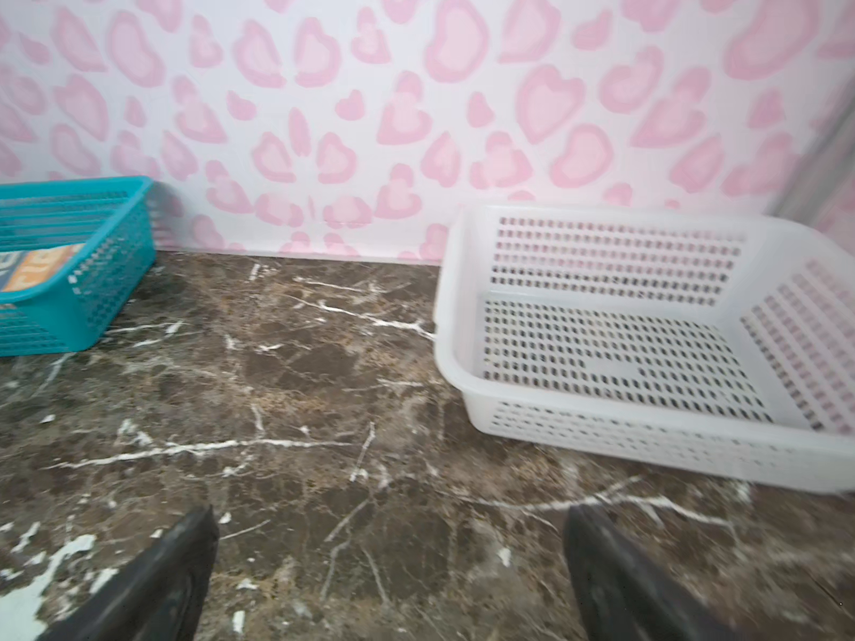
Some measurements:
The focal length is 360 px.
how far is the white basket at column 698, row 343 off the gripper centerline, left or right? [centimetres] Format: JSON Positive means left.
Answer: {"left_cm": -33.7}
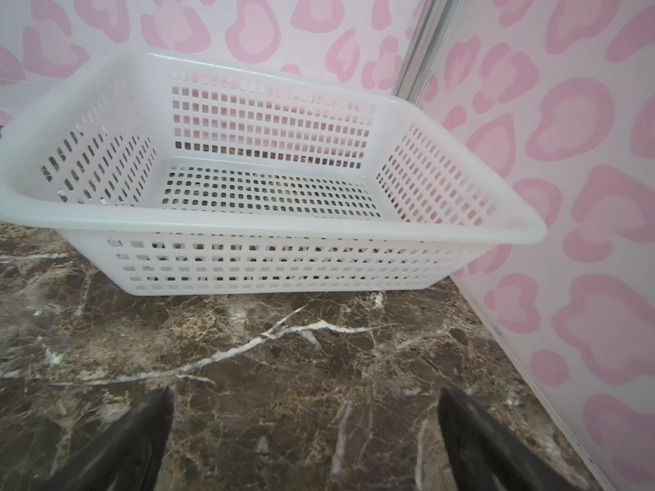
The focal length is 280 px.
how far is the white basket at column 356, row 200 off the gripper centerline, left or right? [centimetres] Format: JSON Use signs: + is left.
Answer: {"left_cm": -7.3}
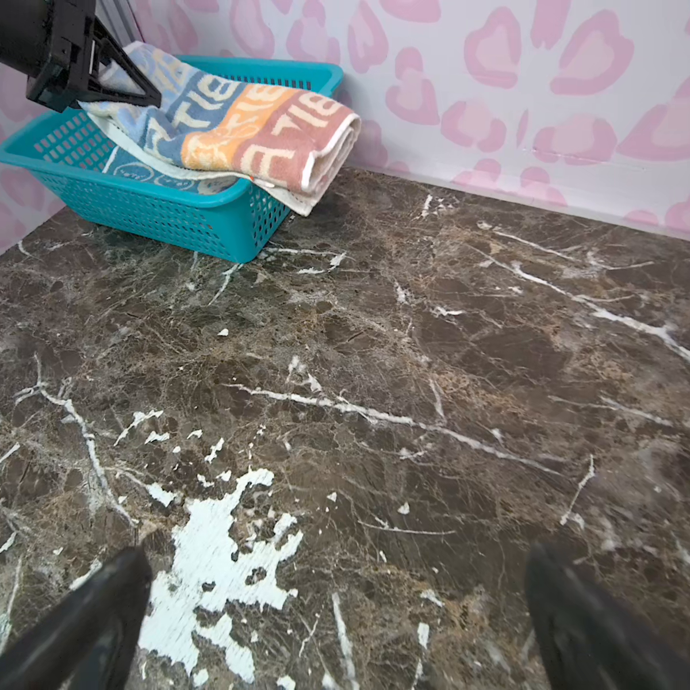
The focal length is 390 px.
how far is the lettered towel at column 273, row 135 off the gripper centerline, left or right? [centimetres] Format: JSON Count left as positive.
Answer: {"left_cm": 5.2}
